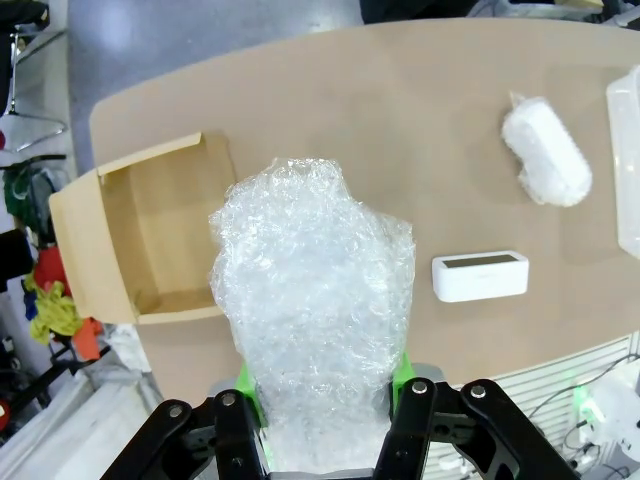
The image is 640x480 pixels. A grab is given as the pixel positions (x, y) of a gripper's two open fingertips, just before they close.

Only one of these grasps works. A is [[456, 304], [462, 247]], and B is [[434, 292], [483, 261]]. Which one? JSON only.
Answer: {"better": "A", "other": "finger_hits_object"}

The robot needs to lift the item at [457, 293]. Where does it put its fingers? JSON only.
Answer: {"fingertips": [[478, 247], [480, 302]]}

